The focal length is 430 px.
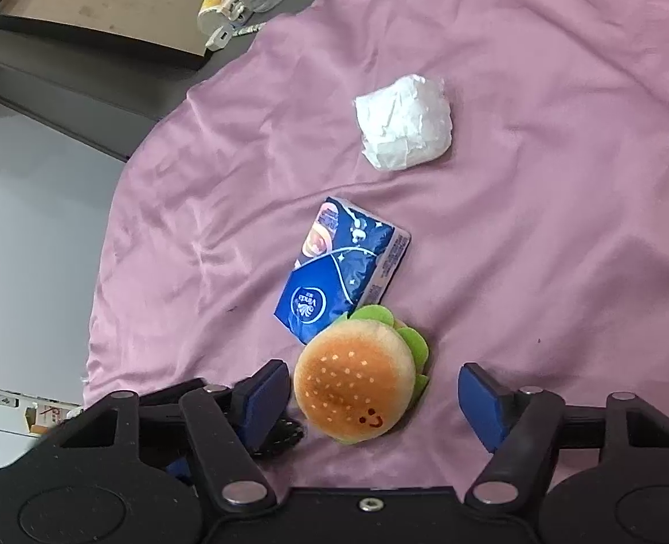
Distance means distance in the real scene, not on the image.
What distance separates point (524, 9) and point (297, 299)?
193 millimetres

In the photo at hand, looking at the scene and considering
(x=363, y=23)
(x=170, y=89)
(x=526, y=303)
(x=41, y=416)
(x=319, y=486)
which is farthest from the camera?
(x=41, y=416)

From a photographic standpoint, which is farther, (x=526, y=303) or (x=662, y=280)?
(x=526, y=303)

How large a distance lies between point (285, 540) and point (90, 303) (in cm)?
156.9

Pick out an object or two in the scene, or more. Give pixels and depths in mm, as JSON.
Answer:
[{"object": "blue tissue pack", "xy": [339, 269], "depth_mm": 203}, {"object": "burger plush", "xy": [353, 381], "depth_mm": 162}, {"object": "white wad", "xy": [405, 120], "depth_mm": 188}]

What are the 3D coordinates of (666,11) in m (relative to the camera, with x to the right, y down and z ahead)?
(0.155, -0.125, 0.129)

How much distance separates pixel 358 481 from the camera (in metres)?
0.180

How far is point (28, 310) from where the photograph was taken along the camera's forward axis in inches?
46.15

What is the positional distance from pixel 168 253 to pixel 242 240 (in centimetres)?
12.5

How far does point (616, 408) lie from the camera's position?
0.076 m

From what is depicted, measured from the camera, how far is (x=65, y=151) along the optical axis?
132.7 cm

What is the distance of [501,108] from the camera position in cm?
18.0

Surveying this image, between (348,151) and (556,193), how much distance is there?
13.2 cm

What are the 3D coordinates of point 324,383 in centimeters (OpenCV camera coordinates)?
(-0.4, 4.4, 16.7)

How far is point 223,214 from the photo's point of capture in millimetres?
325

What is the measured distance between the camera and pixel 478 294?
167 mm

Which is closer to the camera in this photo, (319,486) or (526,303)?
(526,303)

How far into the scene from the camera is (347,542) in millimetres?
48
